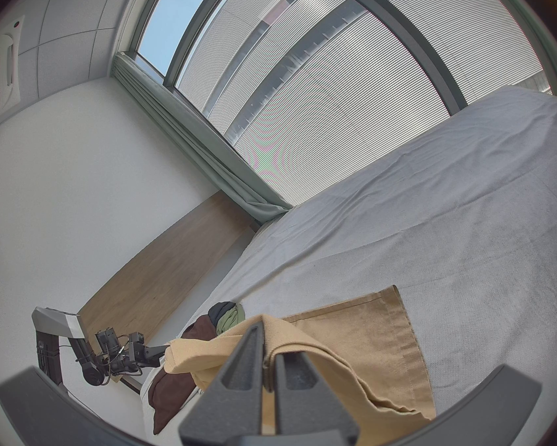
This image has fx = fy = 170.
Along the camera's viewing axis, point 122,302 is sixty-three centimetres out.
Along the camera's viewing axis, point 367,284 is thirty centimetres out.
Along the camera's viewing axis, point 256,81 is ninety-six centimetres out.
